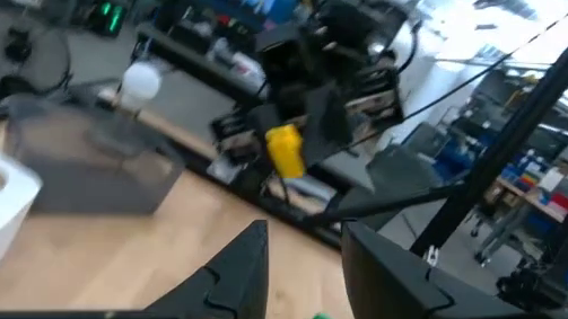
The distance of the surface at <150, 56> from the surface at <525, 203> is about 4389 mm.
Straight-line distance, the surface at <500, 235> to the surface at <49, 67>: 4660 mm.
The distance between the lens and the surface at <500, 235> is 4248 mm.
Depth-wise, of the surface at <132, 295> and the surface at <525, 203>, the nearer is the surface at <132, 295>.
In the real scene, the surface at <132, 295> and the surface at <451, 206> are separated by 564 mm, point to point.
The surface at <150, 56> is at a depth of 1017 mm.
